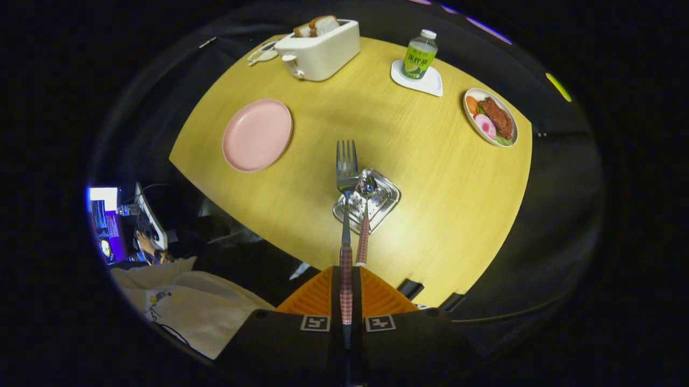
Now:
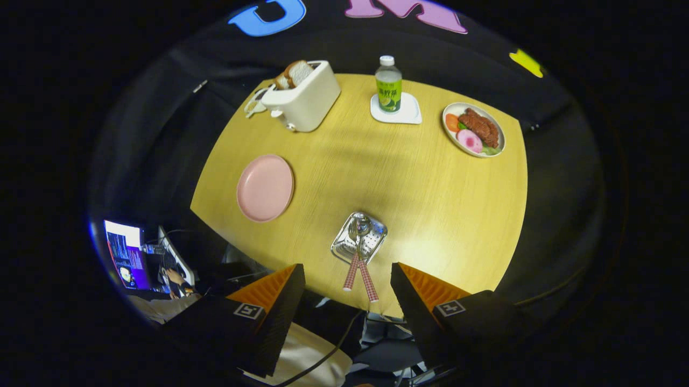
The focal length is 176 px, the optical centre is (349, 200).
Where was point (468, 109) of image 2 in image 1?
[489, 98]
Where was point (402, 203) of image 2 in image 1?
[409, 169]
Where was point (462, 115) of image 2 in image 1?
[482, 101]
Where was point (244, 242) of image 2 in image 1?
[223, 196]
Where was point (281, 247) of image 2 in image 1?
[266, 203]
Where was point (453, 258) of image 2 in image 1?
[449, 236]
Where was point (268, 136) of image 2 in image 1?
[270, 83]
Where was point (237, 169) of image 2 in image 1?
[228, 115]
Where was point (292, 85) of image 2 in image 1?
[314, 34]
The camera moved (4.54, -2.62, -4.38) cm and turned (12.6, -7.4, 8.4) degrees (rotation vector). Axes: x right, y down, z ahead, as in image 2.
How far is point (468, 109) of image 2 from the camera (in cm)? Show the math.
Match in image 1: (489, 98)
Lens distortion: too large to triangulate
Depth by eye: about 34.9 cm
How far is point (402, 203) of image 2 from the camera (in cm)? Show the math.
Match in image 1: (409, 169)
Lens distortion: small
Corrected for the turn = (409, 169) rotated by (-12.6, 7.4, -8.4) degrees = (432, 197)
Parallax in x = 432 - 402 = 30 px
Pixels from centre = 432 - 349 = 83 px
Depth = (focal length * move right - pixels from centre * move ahead) / parallax = (176 * 4.54 - 83 * (-4.38)) / 30 = (799.04 - (-363.54)) / 30 = 1162.58 / 30 = 38.8 cm
